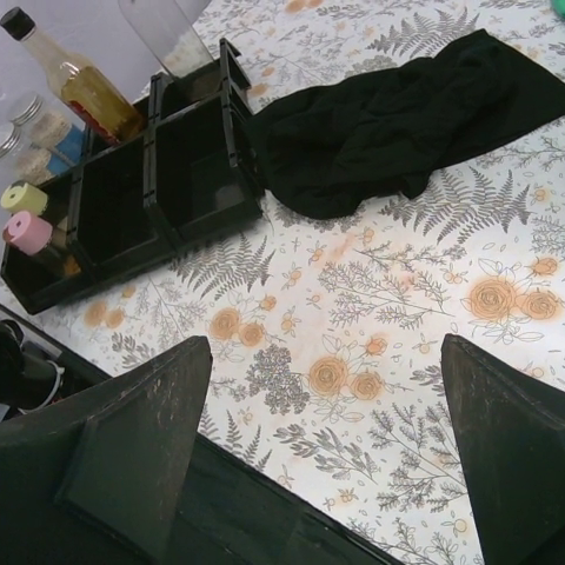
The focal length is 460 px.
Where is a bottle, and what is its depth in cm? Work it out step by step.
Position in the image: (78, 82)
Opposite edges: (53, 92), (86, 59)
Span in the image = sqrt((86 - 53)^2 + (92 - 59)^2) = 47 px
Actual span ≈ 6.2 cm
Distance from the camera = focal length * actual span / span in the image = 460 * 6.2 / 47 = 60.7 cm
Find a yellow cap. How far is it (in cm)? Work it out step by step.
Position in the image: (20, 197)
Opposite edges: (23, 210), (25, 182)
Span in the image = sqrt((25 - 23)^2 + (210 - 182)^2) = 28 px
Actual span ≈ 3.8 cm
Distance from the camera = focal length * actual span / span in the image = 460 * 3.8 / 28 = 62.4 cm
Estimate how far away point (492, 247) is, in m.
0.449
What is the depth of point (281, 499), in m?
0.414
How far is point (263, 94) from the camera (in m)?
0.705
